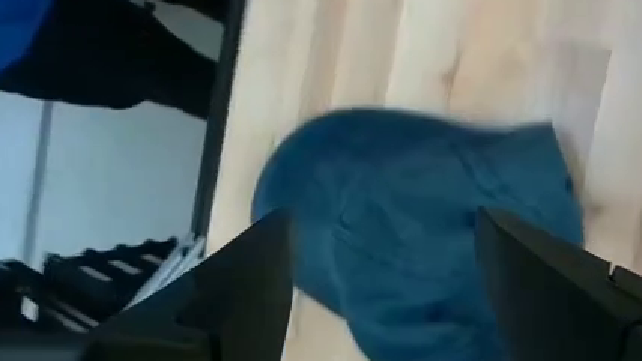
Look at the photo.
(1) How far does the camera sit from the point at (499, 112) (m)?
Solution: Close to 0.30 m.
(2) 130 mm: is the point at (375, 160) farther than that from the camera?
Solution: Yes.
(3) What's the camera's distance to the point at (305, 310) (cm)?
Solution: The point at (305, 310) sits about 38 cm away.
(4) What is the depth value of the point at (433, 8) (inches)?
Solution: Estimated at 13 in.
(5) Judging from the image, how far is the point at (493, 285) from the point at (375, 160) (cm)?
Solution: My estimate is 22 cm.
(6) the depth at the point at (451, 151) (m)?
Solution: 0.28 m.
